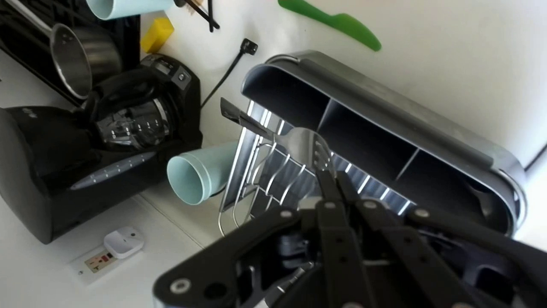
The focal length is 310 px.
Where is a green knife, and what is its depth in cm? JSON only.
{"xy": [337, 21], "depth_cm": 43.5}
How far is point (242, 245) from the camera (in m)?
0.101
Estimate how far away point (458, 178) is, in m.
0.324
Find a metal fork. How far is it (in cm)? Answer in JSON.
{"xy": [301, 143], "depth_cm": 19.1}
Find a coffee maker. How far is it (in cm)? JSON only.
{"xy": [128, 124], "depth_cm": 57.7}
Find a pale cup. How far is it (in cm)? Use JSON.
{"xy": [201, 173], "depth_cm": 49.5}
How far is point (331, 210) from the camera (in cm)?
12.3
